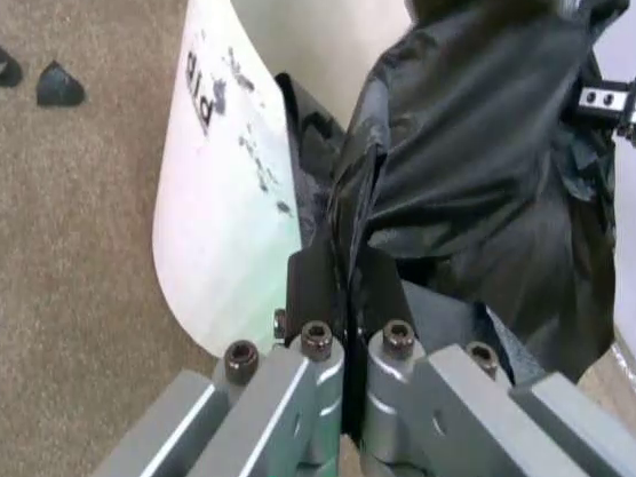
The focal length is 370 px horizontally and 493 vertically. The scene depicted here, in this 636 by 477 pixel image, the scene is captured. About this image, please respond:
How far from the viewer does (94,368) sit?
307 mm

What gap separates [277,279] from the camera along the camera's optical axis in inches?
9.76

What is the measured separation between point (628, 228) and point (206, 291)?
0.86 metres

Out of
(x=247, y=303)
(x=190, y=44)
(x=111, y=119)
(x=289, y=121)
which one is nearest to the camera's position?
(x=289, y=121)

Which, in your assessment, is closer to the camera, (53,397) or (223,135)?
(223,135)

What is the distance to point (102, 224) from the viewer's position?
0.35 metres

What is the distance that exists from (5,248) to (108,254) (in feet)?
0.26

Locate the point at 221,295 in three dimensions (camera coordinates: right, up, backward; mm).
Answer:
(-75, -34, -285)

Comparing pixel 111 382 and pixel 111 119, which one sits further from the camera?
pixel 111 119

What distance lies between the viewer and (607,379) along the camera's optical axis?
0.75 m

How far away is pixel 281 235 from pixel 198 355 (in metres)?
0.20

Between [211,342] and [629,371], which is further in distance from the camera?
[629,371]

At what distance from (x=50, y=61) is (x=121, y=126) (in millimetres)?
88

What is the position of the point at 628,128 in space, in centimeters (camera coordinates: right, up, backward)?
(21.2, 5.6, -26.1)

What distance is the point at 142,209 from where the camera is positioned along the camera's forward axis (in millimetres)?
381

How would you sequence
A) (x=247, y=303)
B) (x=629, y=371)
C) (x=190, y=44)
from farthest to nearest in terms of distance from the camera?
(x=629, y=371)
(x=247, y=303)
(x=190, y=44)

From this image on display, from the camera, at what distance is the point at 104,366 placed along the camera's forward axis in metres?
0.31

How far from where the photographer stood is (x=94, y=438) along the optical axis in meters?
0.29

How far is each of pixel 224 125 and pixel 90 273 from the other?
0.23 meters

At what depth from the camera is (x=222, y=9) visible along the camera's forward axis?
160mm

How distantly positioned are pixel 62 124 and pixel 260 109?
1.058 ft

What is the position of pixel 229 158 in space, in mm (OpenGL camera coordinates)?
(-47, 32, -197)

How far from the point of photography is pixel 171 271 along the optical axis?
0.32 m
